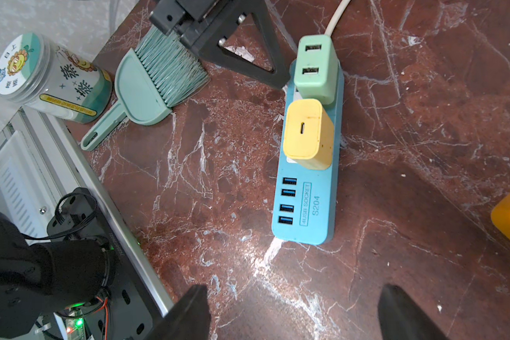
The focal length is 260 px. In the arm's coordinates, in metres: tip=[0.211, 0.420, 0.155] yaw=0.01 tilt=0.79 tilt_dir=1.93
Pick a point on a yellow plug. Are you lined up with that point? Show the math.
Yellow plug: at (306, 133)
Spot straight below the gripper: (348, 255)
Offset right in the picture ≈ -0.016 m
Offset up in the picture ≈ 0.083 m
Picture right, in the arm's axes = (cos(yaw), sin(yaw)) = (cos(0.01), sin(0.01)) = (1.000, 0.010)
Picture up, in the arm's axes = (-sin(yaw), cos(yaw)) = (-0.010, 1.000)
Move = offset right * picture right + offset up * picture up = -0.016 * (1.000, 0.010) + 0.083 * (-0.010, 1.000) = (-0.017, 0.083) m
Goal = tip + move = (0.211, 0.420) + (-0.017, 0.083) = (0.194, 0.503) m
Length of the move = sqrt((-0.017)^2 + 0.083^2) = 0.085 m
Lined up (within 0.02 m)? 0.085 >= 0.02, so no
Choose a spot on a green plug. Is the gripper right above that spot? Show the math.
Green plug: at (314, 71)
Spot straight below the gripper: (348, 255)
Offset right in the picture ≈ -0.009 m
Offset up in the picture ≈ 0.126 m
Picture right, in the arm's axes = (cos(yaw), sin(yaw)) = (cos(0.01), sin(0.01)) = (1.000, 0.010)
Picture up, in the arm's axes = (-sin(yaw), cos(yaw)) = (-0.010, 1.000)
Move = offset right * picture right + offset up * picture up = -0.009 * (1.000, 0.010) + 0.126 * (-0.010, 1.000) = (-0.010, 0.126) m
Goal = tip + move = (0.211, 0.420) + (-0.010, 0.126) = (0.201, 0.546) m
Length of the move = sqrt((-0.010)^2 + 0.126^2) = 0.126 m
Lined up (within 0.02 m)? 0.126 >= 0.02, so no
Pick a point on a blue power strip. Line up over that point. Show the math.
Blue power strip: at (306, 203)
Spot straight below the gripper: (348, 255)
Offset right in the picture ≈ -0.029 m
Offset up in the picture ≈ 0.040 m
Picture right, in the arm's axes = (cos(yaw), sin(yaw)) = (cos(0.01), sin(0.01)) = (1.000, 0.010)
Picture up, in the arm's axes = (-sin(yaw), cos(yaw)) = (-0.010, 1.000)
Move = offset right * picture right + offset up * picture up = -0.029 * (1.000, 0.010) + 0.040 * (-0.010, 1.000) = (-0.029, 0.040) m
Goal = tip + move = (0.211, 0.420) + (-0.029, 0.040) = (0.182, 0.460) m
Length of the move = sqrt((-0.029)^2 + 0.040^2) = 0.049 m
Lined up already (within 0.02 m)? 0.049 >= 0.02, so no
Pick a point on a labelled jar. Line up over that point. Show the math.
Labelled jar: at (49, 75)
Spot straight below the gripper: (348, 255)
Offset right in the picture ≈ -0.324 m
Offset up in the picture ≈ 0.177 m
Picture right, in the arm's axes = (cos(yaw), sin(yaw)) = (cos(0.01), sin(0.01)) = (1.000, 0.010)
Picture up, in the arm's axes = (-sin(yaw), cos(yaw)) = (-0.010, 1.000)
Move = offset right * picture right + offset up * picture up = -0.324 * (1.000, 0.010) + 0.177 * (-0.010, 1.000) = (-0.326, 0.174) m
Goal = tip + move = (0.211, 0.420) + (-0.326, 0.174) = (-0.115, 0.594) m
Length of the move = sqrt((-0.326)^2 + 0.174^2) = 0.370 m
Lined up already (within 0.02 m)? 0.370 >= 0.02, so no
